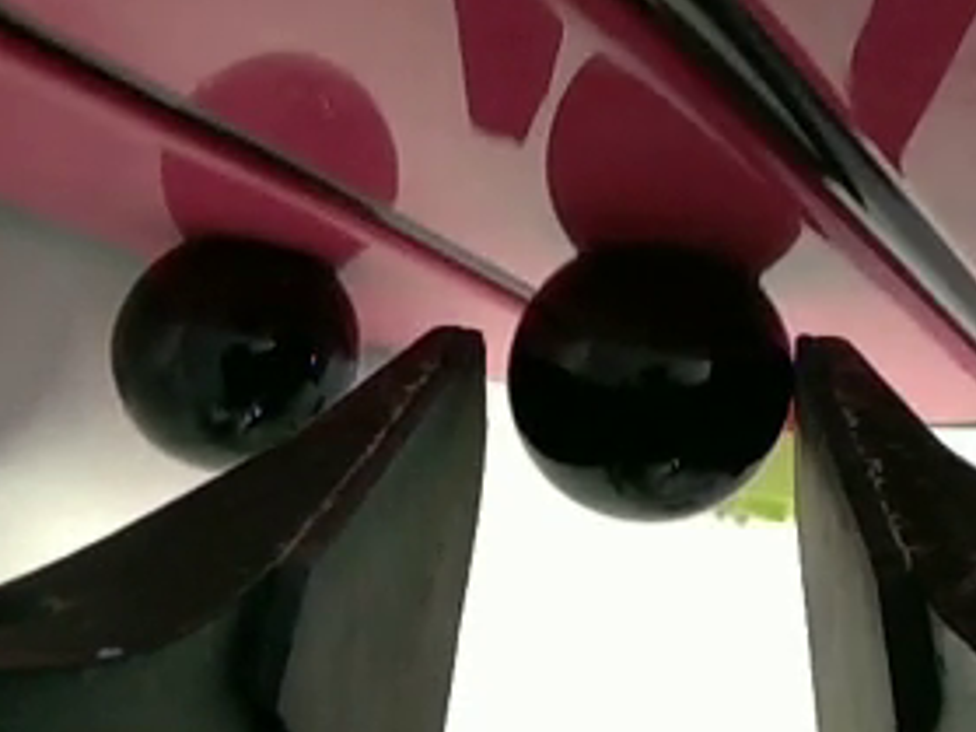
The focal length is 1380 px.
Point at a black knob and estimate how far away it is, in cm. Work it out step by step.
Pixel: (652, 376)
Opposite edges: (650, 250), (650, 516)
Apparent size = 516 - 250 = 266 px
Real size ≈ 2.8 cm
Depth = focal length · real size / apparent size = 1380 · 2.8 / 266 = 14.5 cm
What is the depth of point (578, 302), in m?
0.14
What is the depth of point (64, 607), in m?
0.07
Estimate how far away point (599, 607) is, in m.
0.33
